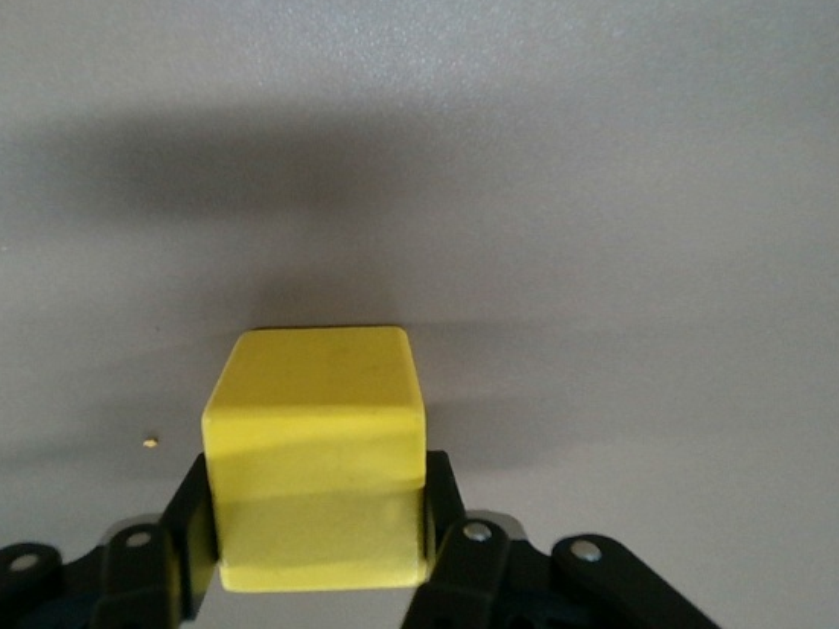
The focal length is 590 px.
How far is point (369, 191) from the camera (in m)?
0.17
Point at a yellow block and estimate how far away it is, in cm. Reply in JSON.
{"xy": [315, 411], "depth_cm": 13.0}
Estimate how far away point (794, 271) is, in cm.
17.5
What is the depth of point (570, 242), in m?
0.17
